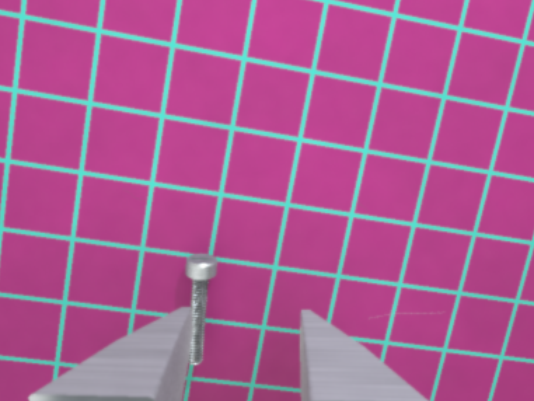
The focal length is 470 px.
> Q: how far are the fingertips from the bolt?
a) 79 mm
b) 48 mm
a
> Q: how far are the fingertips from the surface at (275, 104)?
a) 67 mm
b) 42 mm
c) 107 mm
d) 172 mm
c
